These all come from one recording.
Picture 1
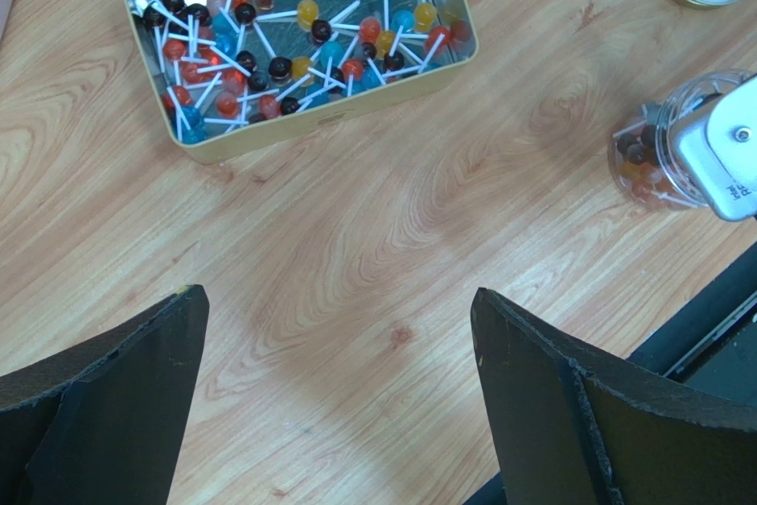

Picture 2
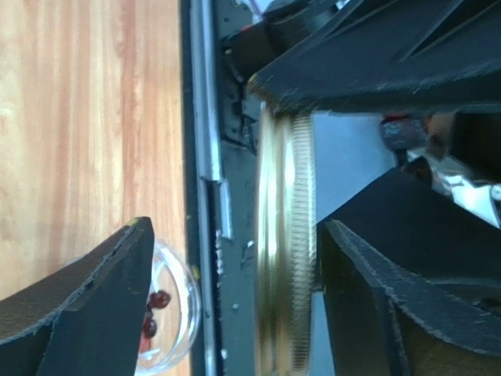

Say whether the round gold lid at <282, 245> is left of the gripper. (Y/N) N
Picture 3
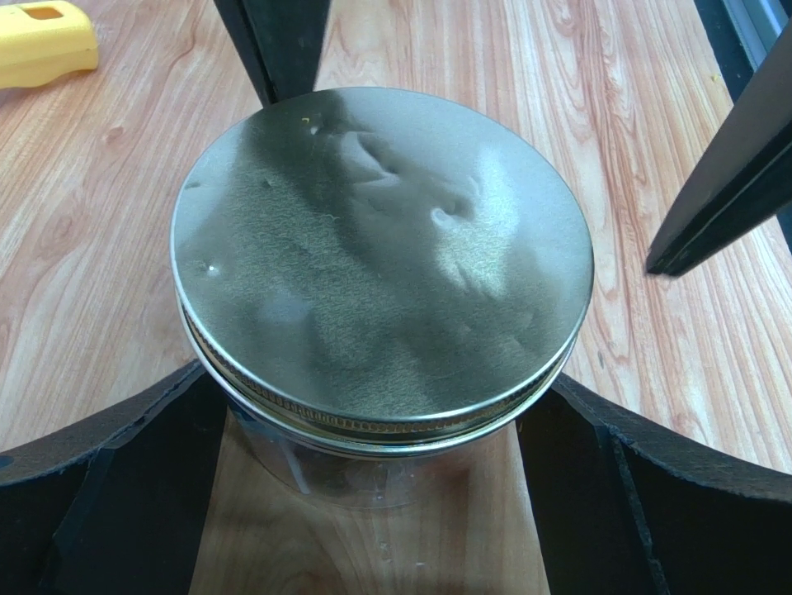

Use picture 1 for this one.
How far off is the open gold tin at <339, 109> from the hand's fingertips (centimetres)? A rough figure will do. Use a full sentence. The gap between the jaw tips and the open gold tin at <339, 109> is about 19 centimeters.
